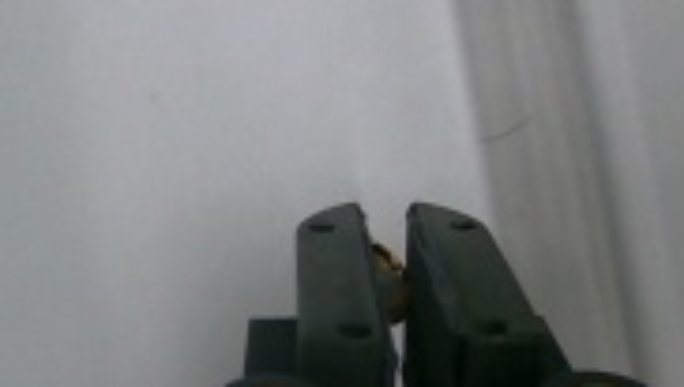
The depth at the spot at pixel [35, 58] is 4.8 in.
The depth at the spot at pixel [486, 294] is 3.0 in.
The depth at the spot at pixel [118, 46] is 4.8 in.
The depth at the spot at pixel [201, 73] is 4.8 in.
The depth at the spot at pixel [509, 212] is 4.8 in.
The depth at the spot at pixel [201, 88] is 4.8 in.
